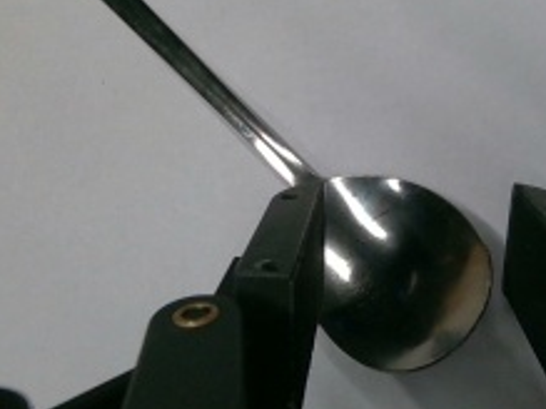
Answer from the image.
How far apart are point (175, 360) and the metal spoon at (382, 260) in real space, point to point?
Answer: It comes to 4.6 centimetres.
What is the true 3D distance from point (469, 205) to point (382, 228)?
Answer: roughly 2.4 centimetres
Tell me the distance between point (362, 23) and point (223, 218).
Answer: It's about 6.2 centimetres.
Check the photo: how much farther is point (357, 63) than the metal spoon at (382, 260)?
Answer: Something like 4.1 centimetres.
I want to know how far point (382, 228) is from the camera.
Answer: 9.7 centimetres or so.
From the camera, how far is point (469, 205)?
Answer: It's about 10.8 centimetres away.
